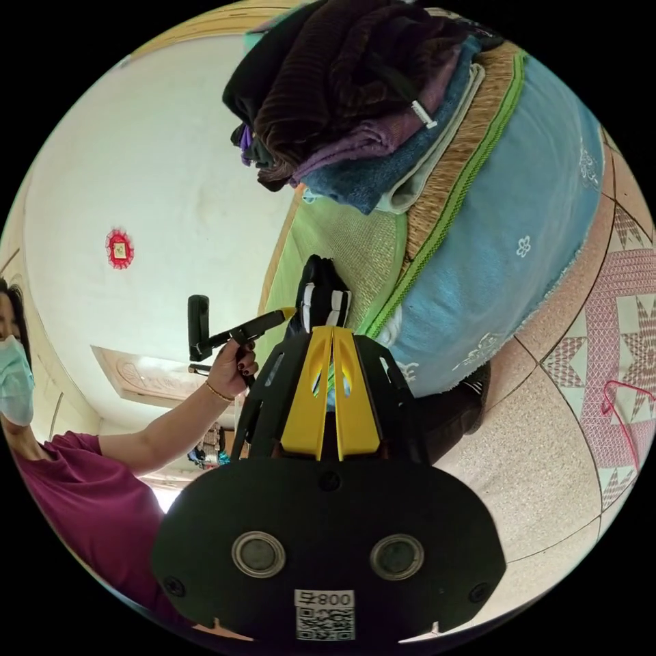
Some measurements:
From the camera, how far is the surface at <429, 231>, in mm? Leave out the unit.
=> 158
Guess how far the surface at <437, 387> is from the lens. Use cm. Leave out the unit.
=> 34.2
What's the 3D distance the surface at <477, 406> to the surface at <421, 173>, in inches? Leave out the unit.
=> 22.4
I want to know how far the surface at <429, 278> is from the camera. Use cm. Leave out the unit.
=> 17.2
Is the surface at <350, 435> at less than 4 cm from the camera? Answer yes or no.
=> No
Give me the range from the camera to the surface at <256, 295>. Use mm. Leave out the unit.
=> 1222
